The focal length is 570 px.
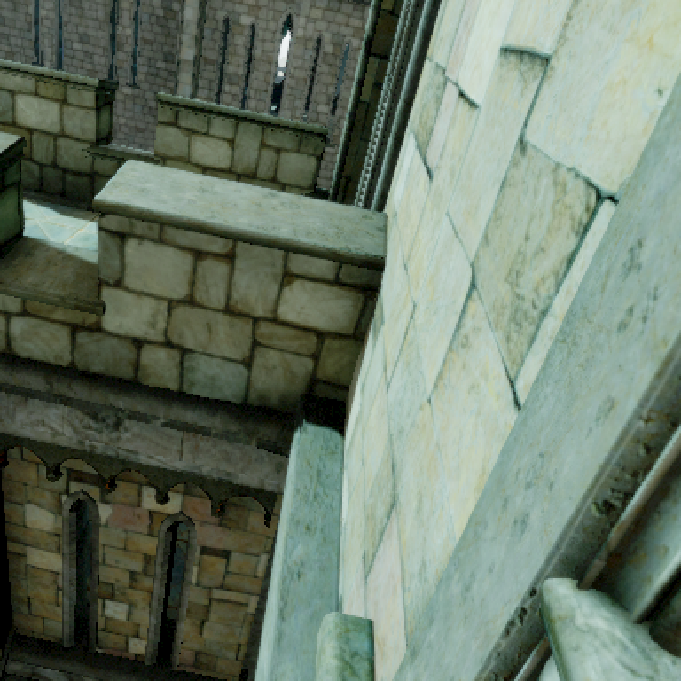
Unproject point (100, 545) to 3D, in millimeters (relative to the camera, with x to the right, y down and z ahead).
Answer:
(-2425, 2027, 5672)

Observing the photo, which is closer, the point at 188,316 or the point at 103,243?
the point at 103,243

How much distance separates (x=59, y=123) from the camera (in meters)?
6.54

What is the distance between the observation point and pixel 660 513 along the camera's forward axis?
32.6 inches

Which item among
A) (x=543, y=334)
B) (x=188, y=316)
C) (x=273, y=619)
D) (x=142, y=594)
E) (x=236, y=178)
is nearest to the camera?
(x=543, y=334)

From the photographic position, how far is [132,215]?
140 inches

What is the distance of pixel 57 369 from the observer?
4.22 metres

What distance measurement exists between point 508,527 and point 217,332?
3.24m

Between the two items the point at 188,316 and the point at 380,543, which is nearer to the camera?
the point at 380,543

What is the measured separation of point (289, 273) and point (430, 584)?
2.52 metres

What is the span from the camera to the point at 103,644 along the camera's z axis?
658cm

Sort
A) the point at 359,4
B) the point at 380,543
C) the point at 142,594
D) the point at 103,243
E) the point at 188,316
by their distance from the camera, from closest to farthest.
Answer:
the point at 380,543 < the point at 103,243 < the point at 188,316 < the point at 142,594 < the point at 359,4

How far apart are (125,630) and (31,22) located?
24.7m

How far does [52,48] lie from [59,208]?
67.3 ft

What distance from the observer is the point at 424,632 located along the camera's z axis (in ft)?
4.64

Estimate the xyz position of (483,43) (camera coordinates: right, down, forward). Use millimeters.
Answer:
(568, -1205, 2254)

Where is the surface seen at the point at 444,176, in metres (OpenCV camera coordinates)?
(0.45, -0.73, 2.49)

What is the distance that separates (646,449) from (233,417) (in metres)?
3.72

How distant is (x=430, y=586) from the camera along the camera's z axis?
5.38 feet

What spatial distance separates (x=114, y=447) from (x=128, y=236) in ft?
6.27

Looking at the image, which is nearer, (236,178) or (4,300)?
(4,300)

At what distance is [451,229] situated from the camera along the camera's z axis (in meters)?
2.18

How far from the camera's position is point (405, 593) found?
1858 millimetres
